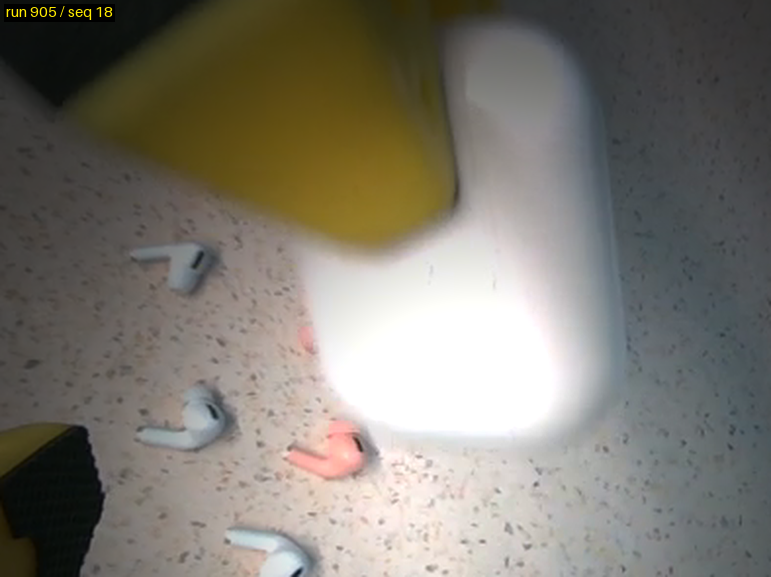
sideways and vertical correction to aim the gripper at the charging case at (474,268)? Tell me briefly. Adjust 0.1cm right and 2.1cm up.
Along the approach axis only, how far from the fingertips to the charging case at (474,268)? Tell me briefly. Approximately 1.0cm.
